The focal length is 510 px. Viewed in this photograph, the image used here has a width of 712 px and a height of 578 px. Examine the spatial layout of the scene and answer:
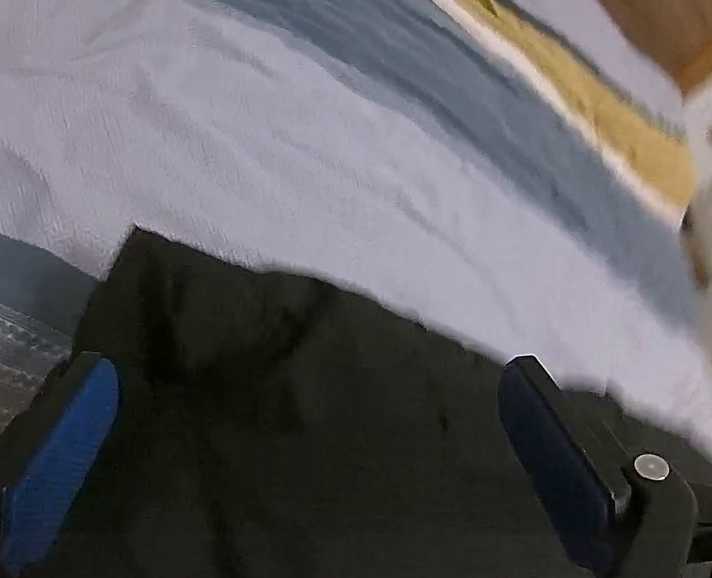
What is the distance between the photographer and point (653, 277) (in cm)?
80.1

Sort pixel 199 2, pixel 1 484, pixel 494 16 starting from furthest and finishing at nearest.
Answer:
pixel 494 16
pixel 199 2
pixel 1 484

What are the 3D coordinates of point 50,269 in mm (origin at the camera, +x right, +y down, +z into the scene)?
(-167, -6, 244)

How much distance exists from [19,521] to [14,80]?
0.318 m

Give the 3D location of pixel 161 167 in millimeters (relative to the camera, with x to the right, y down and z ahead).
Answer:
(-129, -79, 312)

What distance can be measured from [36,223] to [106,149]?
0.073m

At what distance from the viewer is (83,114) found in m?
0.288

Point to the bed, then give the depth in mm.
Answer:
(132, 50), 330 mm

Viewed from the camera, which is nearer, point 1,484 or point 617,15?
point 1,484

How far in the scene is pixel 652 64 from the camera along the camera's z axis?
1.070m

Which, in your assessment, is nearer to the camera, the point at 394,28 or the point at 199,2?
the point at 199,2

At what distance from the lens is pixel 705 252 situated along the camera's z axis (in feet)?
4.945

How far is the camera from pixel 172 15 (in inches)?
14.49

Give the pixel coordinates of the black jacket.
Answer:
[297, 481]

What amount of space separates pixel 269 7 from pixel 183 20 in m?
0.114

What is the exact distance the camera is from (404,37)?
58.3cm

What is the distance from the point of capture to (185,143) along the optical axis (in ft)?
1.085

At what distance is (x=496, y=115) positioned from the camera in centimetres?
64.6

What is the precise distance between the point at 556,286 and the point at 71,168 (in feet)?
1.650
